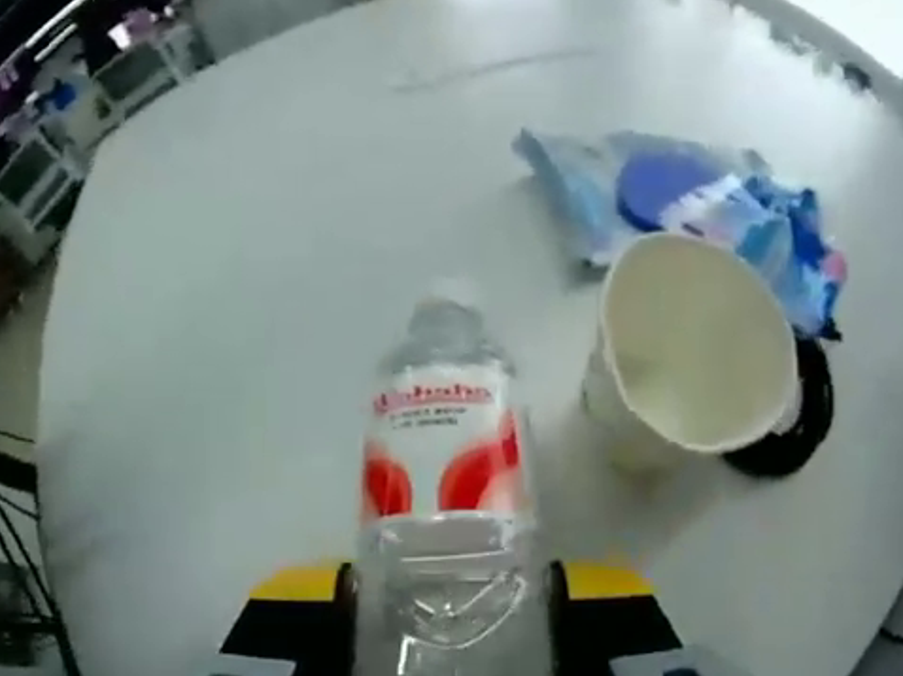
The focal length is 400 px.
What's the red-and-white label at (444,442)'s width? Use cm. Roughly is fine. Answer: 4 cm
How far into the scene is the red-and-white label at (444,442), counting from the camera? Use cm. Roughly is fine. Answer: 10 cm
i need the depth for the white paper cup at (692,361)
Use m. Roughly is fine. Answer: 0.14 m
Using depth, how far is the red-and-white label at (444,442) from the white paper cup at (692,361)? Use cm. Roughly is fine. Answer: 11 cm
